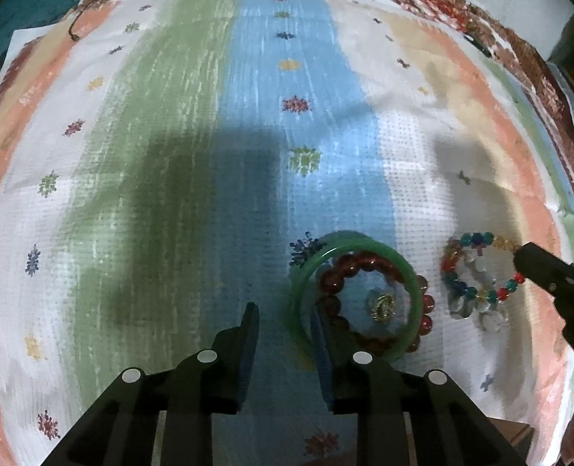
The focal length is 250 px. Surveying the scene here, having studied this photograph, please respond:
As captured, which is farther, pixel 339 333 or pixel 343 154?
pixel 343 154

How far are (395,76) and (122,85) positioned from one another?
26.7 centimetres

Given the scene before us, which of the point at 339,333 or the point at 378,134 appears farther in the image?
the point at 378,134

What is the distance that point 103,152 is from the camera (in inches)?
5.50

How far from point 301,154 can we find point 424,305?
12.4 cm

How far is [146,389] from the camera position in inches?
2.34

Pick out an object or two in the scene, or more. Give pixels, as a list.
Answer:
- dark red bead bracelet (356, 262)

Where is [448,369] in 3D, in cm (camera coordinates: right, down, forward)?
(11.4, 9.3, 13.0)

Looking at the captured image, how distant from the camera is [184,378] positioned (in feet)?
0.21

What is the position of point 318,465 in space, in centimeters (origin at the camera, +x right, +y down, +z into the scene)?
(2.0, 14.1, 10.3)

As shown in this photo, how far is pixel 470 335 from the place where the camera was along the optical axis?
139 millimetres

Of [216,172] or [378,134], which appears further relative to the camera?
[378,134]

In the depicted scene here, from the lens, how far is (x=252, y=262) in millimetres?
135

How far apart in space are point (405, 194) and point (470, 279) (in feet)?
0.27

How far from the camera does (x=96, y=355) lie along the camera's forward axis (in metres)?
0.10

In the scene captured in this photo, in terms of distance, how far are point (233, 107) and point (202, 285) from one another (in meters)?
0.13

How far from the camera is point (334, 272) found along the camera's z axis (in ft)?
0.45

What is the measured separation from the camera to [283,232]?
143mm
